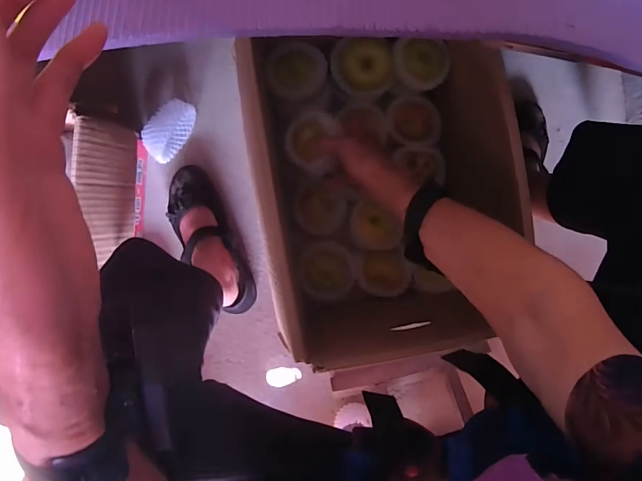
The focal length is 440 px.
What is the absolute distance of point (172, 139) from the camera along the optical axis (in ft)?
2.117

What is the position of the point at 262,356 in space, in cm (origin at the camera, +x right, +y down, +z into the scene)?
(-9.8, 19.4, 71.5)

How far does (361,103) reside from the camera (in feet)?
1.970

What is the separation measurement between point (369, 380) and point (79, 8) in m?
0.652

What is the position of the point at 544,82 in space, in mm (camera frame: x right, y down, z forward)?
(418, -295, 708)

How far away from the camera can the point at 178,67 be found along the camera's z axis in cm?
67.6

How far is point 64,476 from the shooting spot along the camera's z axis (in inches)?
5.32

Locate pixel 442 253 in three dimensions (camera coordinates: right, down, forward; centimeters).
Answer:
(11.0, 1.2, 39.0)

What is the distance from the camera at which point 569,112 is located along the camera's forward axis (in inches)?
27.82

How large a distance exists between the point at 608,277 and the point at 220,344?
0.578 metres

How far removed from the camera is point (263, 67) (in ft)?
1.839

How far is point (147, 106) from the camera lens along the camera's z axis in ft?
2.218

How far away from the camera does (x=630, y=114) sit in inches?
27.44

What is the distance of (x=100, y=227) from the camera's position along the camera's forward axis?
1.537 ft
